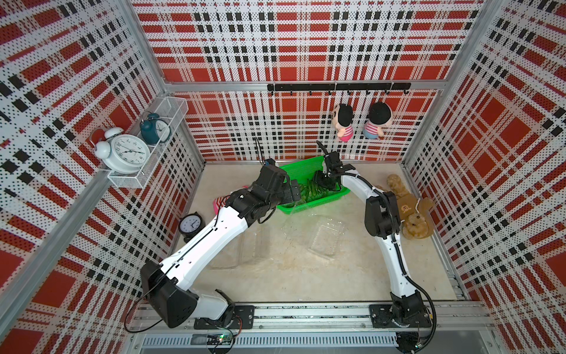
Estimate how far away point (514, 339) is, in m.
0.668
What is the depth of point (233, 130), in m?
1.127
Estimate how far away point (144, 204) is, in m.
0.811
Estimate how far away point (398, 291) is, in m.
0.660
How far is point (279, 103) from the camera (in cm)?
100.8
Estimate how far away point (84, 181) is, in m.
0.584
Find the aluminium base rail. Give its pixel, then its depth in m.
(277, 329), 0.735 m
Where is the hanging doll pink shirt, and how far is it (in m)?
(342, 114), 0.966 m
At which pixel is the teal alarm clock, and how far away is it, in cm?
(154, 130), 72.3 cm
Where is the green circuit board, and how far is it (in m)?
(219, 339), 0.704 m
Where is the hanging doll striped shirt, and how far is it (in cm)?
(380, 115), 94.0 cm
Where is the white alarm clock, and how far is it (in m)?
(120, 153), 0.623 m
